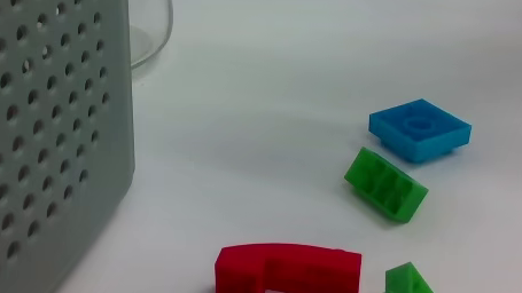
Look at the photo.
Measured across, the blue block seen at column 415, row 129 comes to 4 cm.
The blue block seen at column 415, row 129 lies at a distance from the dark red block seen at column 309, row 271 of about 11 cm.
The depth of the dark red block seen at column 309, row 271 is 24 cm.
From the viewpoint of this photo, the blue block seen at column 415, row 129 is 32 cm away.
